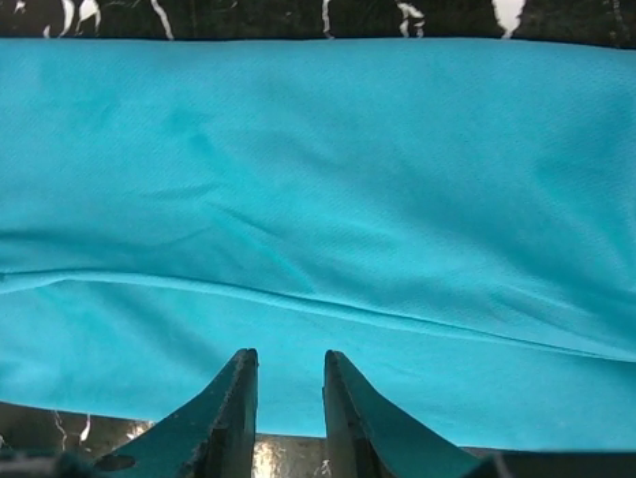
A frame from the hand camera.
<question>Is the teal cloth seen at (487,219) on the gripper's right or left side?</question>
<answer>right</answer>
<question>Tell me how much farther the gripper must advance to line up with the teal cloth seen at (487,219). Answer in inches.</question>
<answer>2.9</answer>
